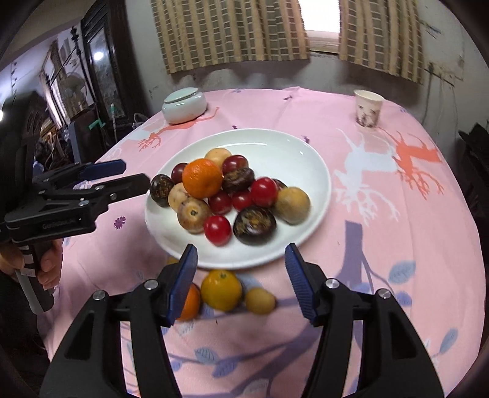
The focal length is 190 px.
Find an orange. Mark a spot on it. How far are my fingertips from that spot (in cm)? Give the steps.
Where the fingertips would meet: at (243, 251), depth ≈ 12.9 cm
Orange: at (201, 176), depth ≈ 20.0 cm
Forward = object depth - fingertip depth = 20.0 - 12.9 = 7.1 cm
Right of the fingertips ≈ -4.5 cm
Down from the fingertips ≈ -6.2 cm
Straight-line distance = √(forward² + right² + down²) = √(7.1² + (-4.5)² + (-6.2)²) = 10.4 cm
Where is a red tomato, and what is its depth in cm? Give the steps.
Position in the image: (218, 232)
Opposite edges: (217, 215), (217, 245)
Apparent size = 245 - 215 = 30 px
True size ≈ 3.3 cm
Distance from the camera = focal length × true size / apparent size = 190 × 3.3 / 30 = 20.9 cm
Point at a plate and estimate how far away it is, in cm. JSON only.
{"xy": [274, 154], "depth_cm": 29.9}
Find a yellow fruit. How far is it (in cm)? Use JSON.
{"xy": [221, 290], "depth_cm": 14.6}
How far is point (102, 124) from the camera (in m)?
1.257
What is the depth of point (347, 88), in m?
0.774
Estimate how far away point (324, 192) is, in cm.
20.8
